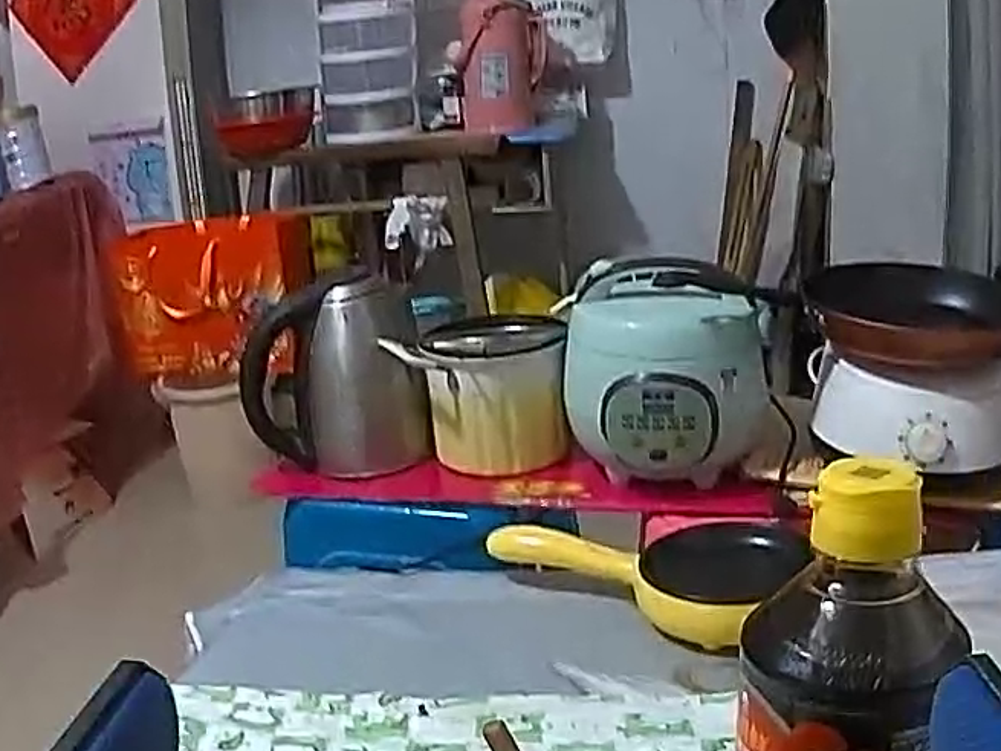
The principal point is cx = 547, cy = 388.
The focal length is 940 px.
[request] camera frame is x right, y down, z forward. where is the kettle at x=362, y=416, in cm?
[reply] (-21.9, 1.2, 103.5)
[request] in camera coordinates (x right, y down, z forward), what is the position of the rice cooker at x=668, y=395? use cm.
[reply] (10.7, -1.0, 91.2)
